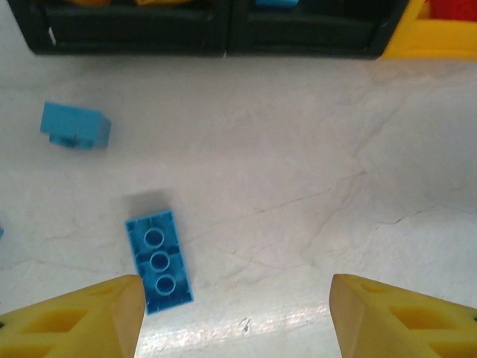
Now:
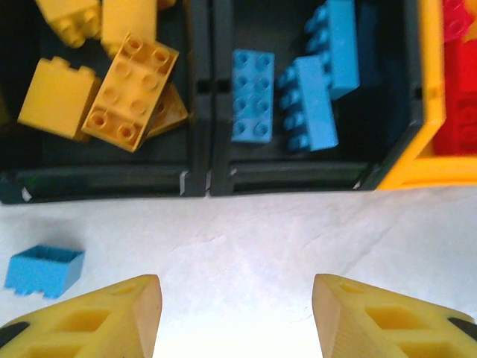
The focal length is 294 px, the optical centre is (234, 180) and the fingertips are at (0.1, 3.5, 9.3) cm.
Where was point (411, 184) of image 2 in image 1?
[414, 51]
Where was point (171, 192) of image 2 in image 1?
[192, 46]
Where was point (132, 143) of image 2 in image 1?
out of view
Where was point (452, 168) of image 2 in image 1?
[452, 34]
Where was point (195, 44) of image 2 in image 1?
out of view
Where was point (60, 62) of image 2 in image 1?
out of view
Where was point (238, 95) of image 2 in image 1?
out of view
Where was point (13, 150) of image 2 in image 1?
out of view
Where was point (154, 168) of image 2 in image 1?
[176, 12]
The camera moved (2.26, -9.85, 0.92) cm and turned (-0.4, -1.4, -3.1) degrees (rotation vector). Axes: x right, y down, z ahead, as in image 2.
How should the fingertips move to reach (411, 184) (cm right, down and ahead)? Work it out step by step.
In image 1: (414, 51)
Lens distortion: small
With the camera's turn undone = (414, 51) rotated by (0.4, 1.4, 3.1) degrees = (432, 57)
Shift in y = 57 - 184 = -127 px
Pixels from centre = 57 - 180 = -123 px
Depth = (focal length * move down - pixels from centre * move ahead) / shift = (294 * (-9.85) - (-123) * 0.92) / (-127) = (-2895.9 - (-113.16)) / (-127) = -2782.74 / (-127) = 21.9 cm
Right of the camera ≈ 13.3 cm
Down from the camera ≈ 0.3 cm
Offset = (right, down, depth) - fingertips = (13.3, 0.3, 21.9) - (0.1, 3.5, 9.3) = (13.2, -3.2, 12.6) cm
Would closing now pinch that exact spot? no
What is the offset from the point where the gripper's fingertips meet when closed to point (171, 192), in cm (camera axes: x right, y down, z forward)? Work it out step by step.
In image 1: (192, 46)
Lens distortion: small
With the camera's turn undone = (192, 46) rotated by (0.4, 1.4, 3.1) degrees = (207, 42)
Shift in y = 42 - 192 = -150 px
Pixels from centre = 42 - 180 = -138 px
Depth = (focal length * move down - pixels from centre * move ahead) / shift = (294 * (-9.85) - (-138) * 0.92) / (-150) = (-2895.9 - (-126.96)) / (-150) = -2768.94 / (-150) = 18.5 cm
Right of the camera = (x - centre x) * depth / focal length = (171 - 234) * 18.5 / 294 = -4.0 cm
Down from the camera = (y - centre y) * depth / focal length = (192 - 180) * 18.5 / 294 = 0.8 cm
Offset = (right, down, depth) - fingertips = (-4.0, 0.8, 18.5) - (0.1, 3.5, 9.3) = (-4.1, -2.7, 9.2) cm
Would closing now pinch that exact spot? no
